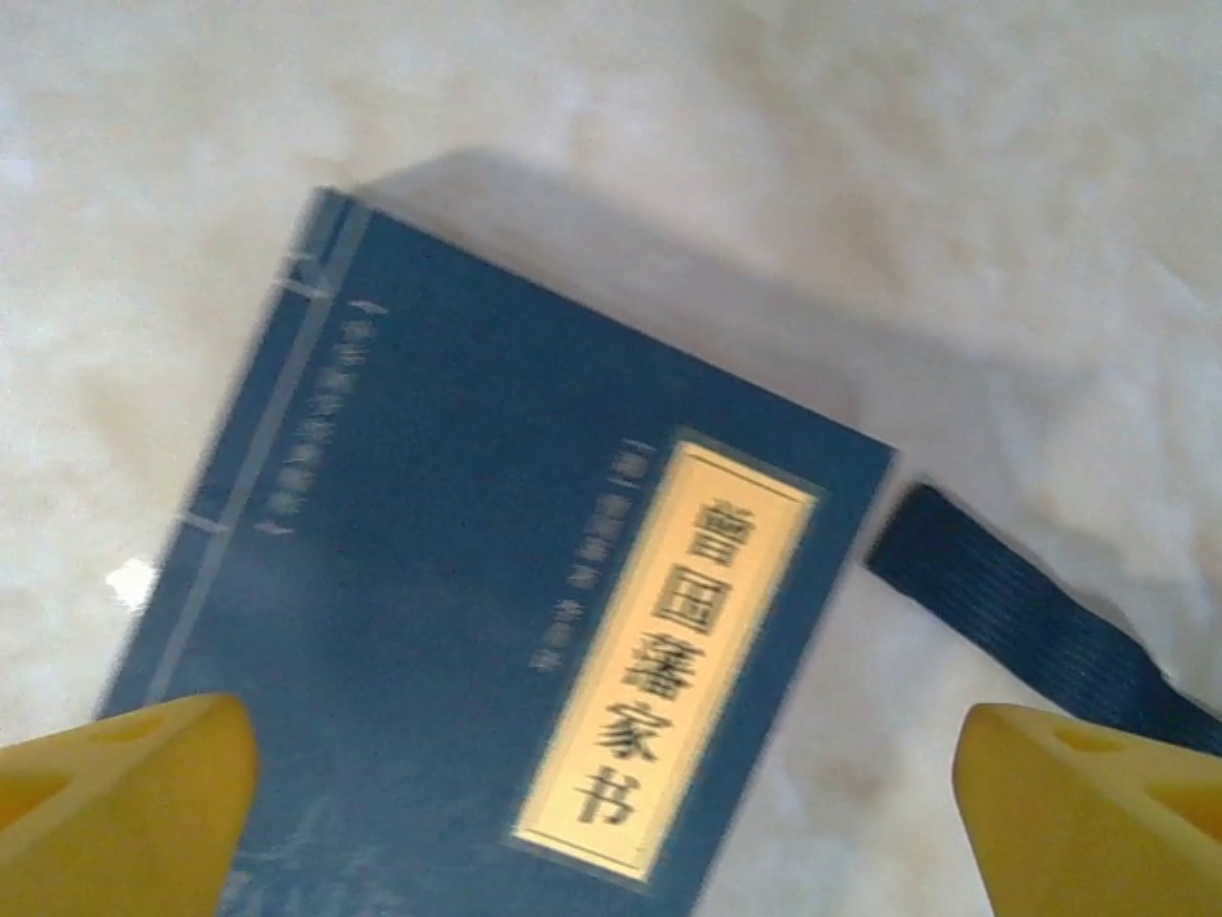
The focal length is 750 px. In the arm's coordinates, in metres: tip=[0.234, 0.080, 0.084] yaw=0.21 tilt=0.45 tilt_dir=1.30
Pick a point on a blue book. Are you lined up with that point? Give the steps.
Blue book: pixel (497, 631)
Where the gripper would land: (537, 612)
Error right in the image ≈ -0.008 m
Error up in the image ≈ -0.004 m
Image right, in the arm's axes = (cos(yaw), sin(yaw)) = (cos(0.21), sin(0.21)) = (0.978, 0.208)
Image up, in the arm's axes = (-sin(yaw), cos(yaw)) = (-0.208, 0.978)
Move = error right × image right + error up × image up = -0.008 × (0.978, 0.208) + (-0.004) × (-0.208, 0.978) = (-0.007, -0.006) m
Target = tip + move = (0.234, 0.080) + (-0.007, -0.006) = (0.227, 0.074) m
Distance to move = √((-0.007)² + (-0.006)²) = 0.009 m
Lined up (within 0.02 m)? 0.009 < 0.02, so yes
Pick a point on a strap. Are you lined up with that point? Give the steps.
Strap: pixel (1032, 621)
Where the gripper would land: (537, 612)
Error right in the image ≈ 0.127 m
Error up in the image ≈ -0.011 m
Image right, in the arm's axes = (cos(yaw), sin(yaw)) = (cos(0.21), sin(0.21)) = (0.978, 0.208)
Image up, in the arm's axes = (-sin(yaw), cos(yaw)) = (-0.208, 0.978)
Move = error right × image right + error up × image up = 0.127 × (0.978, 0.208) + (-0.011) × (-0.208, 0.978) = (0.126, 0.016) m
Target = tip + move = (0.234, 0.080) + (0.126, 0.016) = (0.360, 0.096) m
Distance to move = √(0.126² + 0.016²) = 0.127 m
Lined up (within 0.02 m)? 0.127 ≥ 0.02, so no
